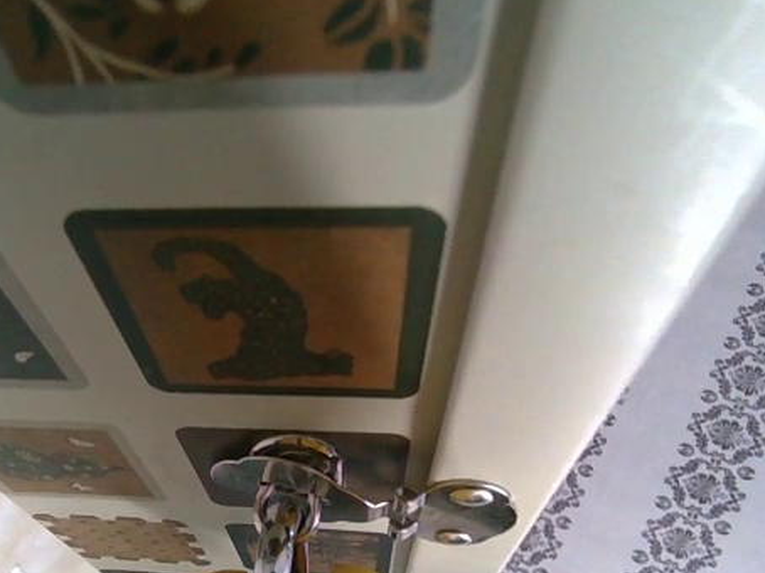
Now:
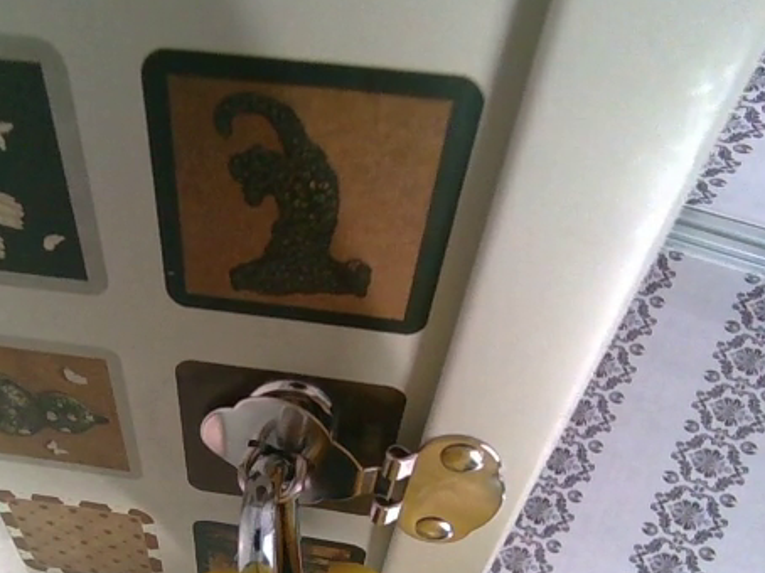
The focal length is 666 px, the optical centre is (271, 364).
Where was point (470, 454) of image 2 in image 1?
moved
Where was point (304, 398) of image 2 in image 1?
moved
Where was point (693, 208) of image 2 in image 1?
hidden
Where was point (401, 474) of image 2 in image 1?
moved
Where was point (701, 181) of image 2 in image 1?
hidden
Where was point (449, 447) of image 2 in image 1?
moved
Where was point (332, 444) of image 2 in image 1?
moved
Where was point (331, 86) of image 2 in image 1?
moved
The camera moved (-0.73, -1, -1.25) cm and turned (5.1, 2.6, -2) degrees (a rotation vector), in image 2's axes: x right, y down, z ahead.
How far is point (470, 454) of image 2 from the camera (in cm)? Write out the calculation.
Same point in image 1: it moved, so can't triangulate
Depth by eye ≈ 7.9 cm
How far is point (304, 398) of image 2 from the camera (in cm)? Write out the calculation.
Same point in image 1: it moved, so can't triangulate
Depth by eye ≈ 8.0 cm
